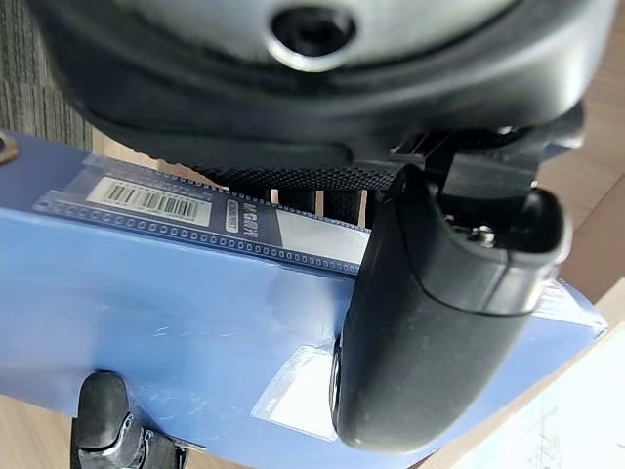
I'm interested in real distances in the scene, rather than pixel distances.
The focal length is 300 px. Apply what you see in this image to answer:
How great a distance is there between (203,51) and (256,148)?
0.018m

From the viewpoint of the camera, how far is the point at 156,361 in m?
0.119

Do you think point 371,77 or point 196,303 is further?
point 196,303

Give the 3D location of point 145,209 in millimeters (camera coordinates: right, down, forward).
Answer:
(-57, -12, 95)

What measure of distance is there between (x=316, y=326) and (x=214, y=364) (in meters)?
0.049

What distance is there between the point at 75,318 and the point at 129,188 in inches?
2.01

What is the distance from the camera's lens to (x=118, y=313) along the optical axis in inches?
4.14

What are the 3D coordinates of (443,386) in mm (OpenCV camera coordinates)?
(28, 33, 71)

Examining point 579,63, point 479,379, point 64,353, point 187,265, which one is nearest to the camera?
point 579,63

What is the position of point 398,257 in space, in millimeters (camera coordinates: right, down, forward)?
(15, 2, 62)

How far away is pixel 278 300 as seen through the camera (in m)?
0.099

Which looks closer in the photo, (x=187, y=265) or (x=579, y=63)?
(x=579, y=63)

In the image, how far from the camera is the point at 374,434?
81mm

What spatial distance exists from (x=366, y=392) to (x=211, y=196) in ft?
0.264

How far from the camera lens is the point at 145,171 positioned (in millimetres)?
108

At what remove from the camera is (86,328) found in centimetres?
10.9

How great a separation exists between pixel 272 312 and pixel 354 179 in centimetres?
5.2

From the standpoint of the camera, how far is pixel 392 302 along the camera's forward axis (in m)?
0.064

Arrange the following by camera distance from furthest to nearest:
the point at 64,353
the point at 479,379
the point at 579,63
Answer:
the point at 64,353, the point at 479,379, the point at 579,63

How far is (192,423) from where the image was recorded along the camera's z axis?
0.154 metres

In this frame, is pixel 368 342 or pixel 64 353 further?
pixel 64 353

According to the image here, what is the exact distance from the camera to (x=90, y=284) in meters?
0.097

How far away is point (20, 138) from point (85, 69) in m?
0.092
